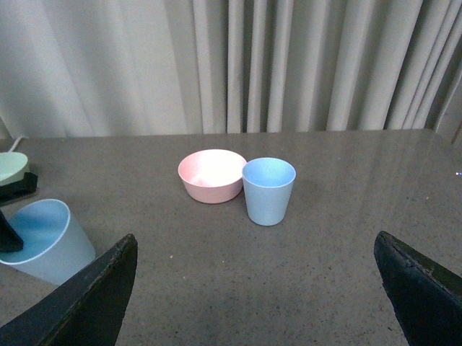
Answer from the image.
Which side would I find the cup at (268,176) on relative to my fingers, left or right?
Answer: Right
Along the line the hand is pointing, how far ahead of the fingertips does the cup at (268,176) lie, in inches?
Answer: 12.5 inches
